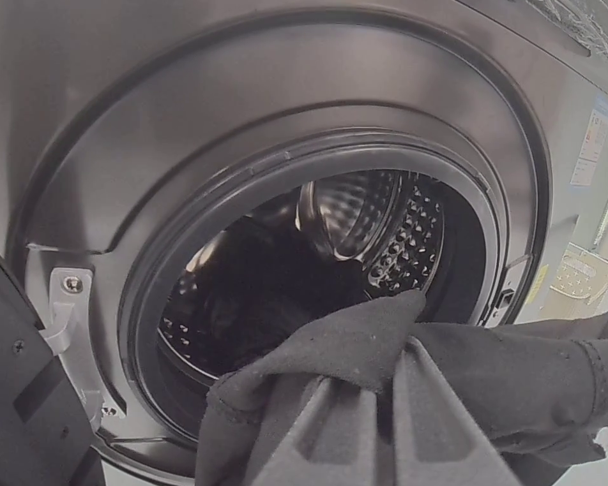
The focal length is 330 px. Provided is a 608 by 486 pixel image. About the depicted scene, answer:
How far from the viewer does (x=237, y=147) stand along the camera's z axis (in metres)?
0.161

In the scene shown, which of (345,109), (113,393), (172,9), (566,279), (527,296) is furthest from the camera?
(566,279)

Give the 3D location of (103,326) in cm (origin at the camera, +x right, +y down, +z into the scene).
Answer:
(-11.7, 5.2, 18.8)

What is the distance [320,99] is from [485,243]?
0.643 feet

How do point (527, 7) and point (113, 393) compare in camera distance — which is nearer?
point (527, 7)

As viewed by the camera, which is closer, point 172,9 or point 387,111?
point 172,9

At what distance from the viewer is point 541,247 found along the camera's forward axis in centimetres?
29.9

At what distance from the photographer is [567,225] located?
11.94 inches

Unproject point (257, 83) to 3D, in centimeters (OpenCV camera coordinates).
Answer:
(-2.4, -7.3, 14.5)

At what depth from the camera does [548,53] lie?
176mm

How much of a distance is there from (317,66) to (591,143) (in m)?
0.312

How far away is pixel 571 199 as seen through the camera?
0.282 meters

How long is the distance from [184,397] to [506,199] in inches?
12.32

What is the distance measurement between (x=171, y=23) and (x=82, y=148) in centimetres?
6.8

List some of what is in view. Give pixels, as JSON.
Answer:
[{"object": "cloth", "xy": [480, 367]}]

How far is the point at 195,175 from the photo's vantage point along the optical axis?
161 mm

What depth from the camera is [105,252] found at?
0.550 ft

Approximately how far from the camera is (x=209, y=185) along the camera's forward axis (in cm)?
16.5
